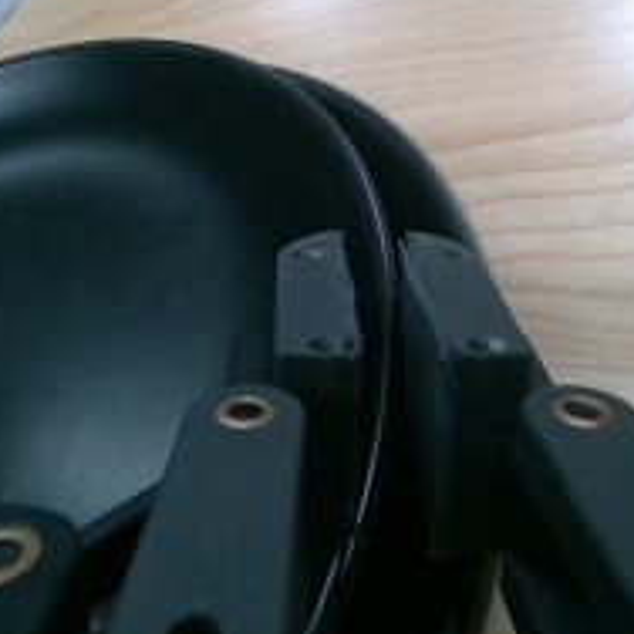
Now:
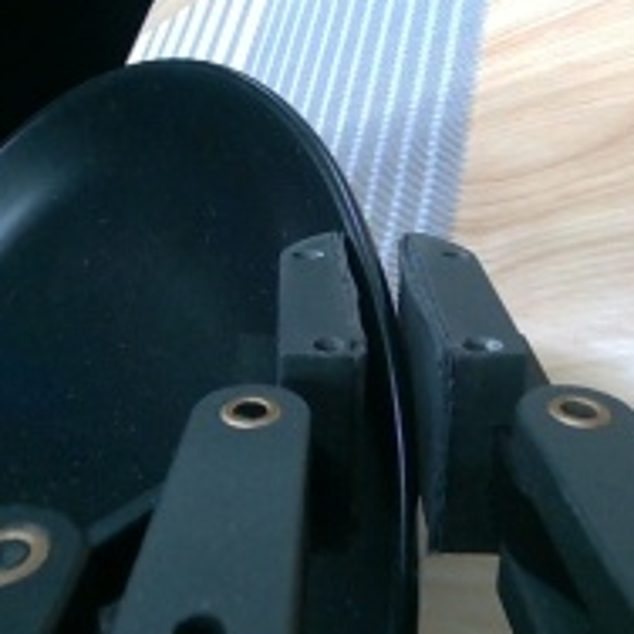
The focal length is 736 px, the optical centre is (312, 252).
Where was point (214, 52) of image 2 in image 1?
out of view
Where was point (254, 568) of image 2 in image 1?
on the gripper
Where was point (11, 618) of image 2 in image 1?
on the gripper
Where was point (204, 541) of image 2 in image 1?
on the gripper
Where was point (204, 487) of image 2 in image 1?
on the gripper
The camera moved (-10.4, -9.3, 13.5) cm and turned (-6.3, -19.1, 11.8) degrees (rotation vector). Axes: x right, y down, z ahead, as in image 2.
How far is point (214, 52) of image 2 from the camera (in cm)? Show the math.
Same point in image 1: out of view, so can't triangulate
Estimated depth ≈ 42.7 cm
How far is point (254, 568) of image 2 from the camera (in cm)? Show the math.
Same point in image 1: it moves with the camera, so can't triangulate
Estimated depth ≈ 5.0 cm
